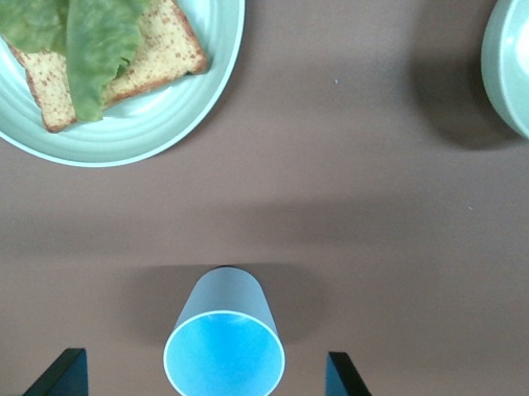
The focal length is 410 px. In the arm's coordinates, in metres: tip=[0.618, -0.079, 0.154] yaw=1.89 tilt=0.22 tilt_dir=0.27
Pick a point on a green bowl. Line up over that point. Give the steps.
Green bowl: at (524, 41)
Where the gripper would land: (221, 238)
Gap right in the picture: about 0.199 m
Gap up in the picture: about 0.136 m
Picture right, in the arm's axes = (cos(yaw), sin(yaw)) = (cos(1.89), sin(1.89)) = (-0.314, 0.949)
Picture up, in the arm's axes = (-sin(yaw), cos(yaw)) = (-0.949, -0.314)
Move = gap right * picture right + gap up * picture up = 0.199 * (-0.314, 0.949) + 0.136 * (-0.949, -0.314) = (-0.192, 0.146) m
Goal = tip + move = (0.618, -0.079) + (-0.192, 0.146) = (0.426, 0.067) m
Distance to move = sqrt((-0.192)^2 + 0.146^2) = 0.241 m
Lined up before the move (within 0.02 m)? 0.241 >= 0.02, so no
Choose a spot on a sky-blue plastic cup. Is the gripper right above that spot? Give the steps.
Sky-blue plastic cup: at (224, 357)
Where the gripper would land: (221, 238)
Gap right in the picture: about 0.001 m
Gap up in the picture: about -0.084 m
Picture right, in the arm's axes = (cos(yaw), sin(yaw)) = (cos(1.89), sin(1.89)) = (-0.314, 0.949)
Picture up, in the arm's axes = (-sin(yaw), cos(yaw)) = (-0.949, -0.314)
Move = gap right * picture right + gap up * picture up = 0.001 * (-0.314, 0.949) + (-0.084) * (-0.949, -0.314) = (0.079, 0.027) m
Goal = tip + move = (0.618, -0.079) + (0.079, 0.027) = (0.697, -0.052) m
Distance to move = sqrt(0.079^2 + 0.027^2) = 0.083 m
Lined up (within 0.02 m)? 0.083 >= 0.02, so no
